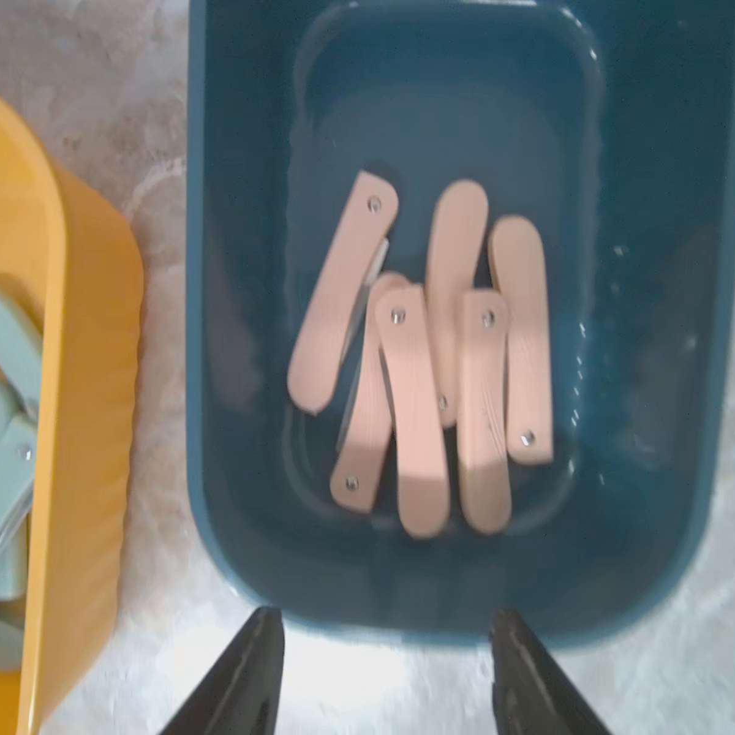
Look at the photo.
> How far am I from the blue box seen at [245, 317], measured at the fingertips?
4.4 inches
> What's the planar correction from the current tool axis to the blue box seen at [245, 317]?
left 2.1 inches, then up 1.6 inches
